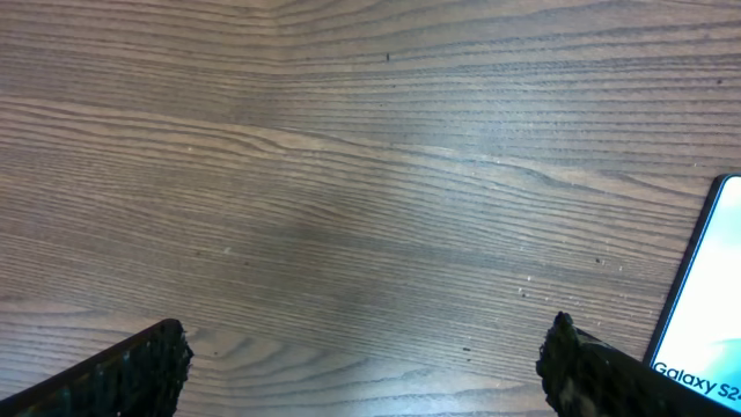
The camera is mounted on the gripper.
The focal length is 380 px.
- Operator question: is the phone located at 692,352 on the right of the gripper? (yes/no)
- yes
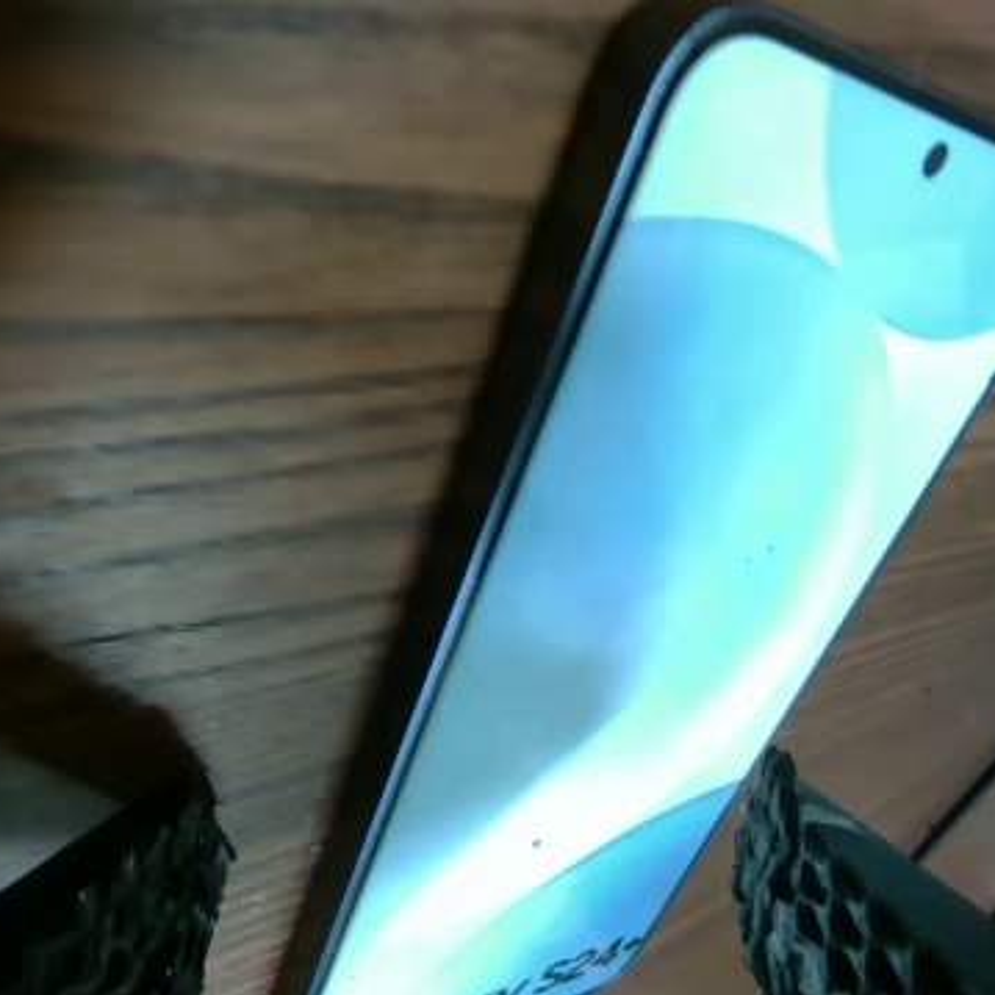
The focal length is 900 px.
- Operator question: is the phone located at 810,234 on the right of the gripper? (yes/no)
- yes
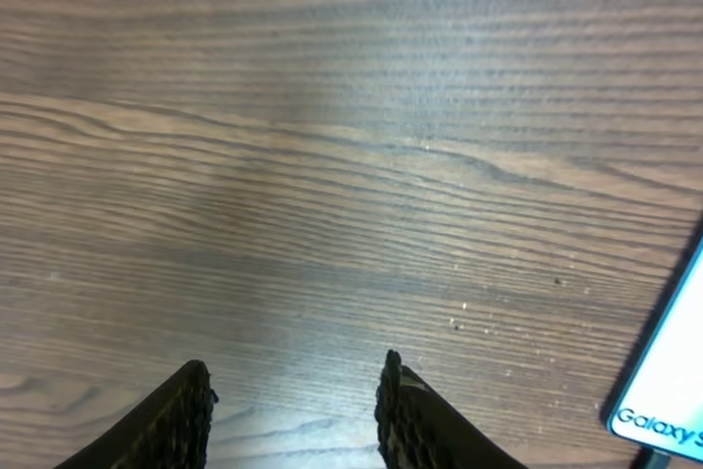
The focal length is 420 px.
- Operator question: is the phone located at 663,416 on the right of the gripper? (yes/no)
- yes
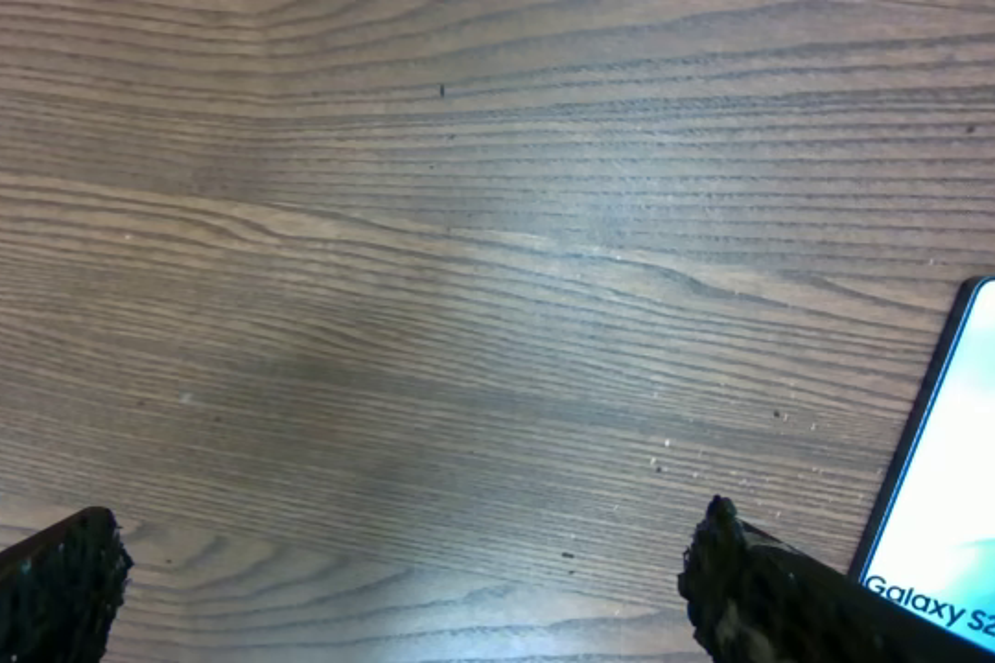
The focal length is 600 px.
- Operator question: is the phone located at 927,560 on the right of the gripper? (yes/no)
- yes
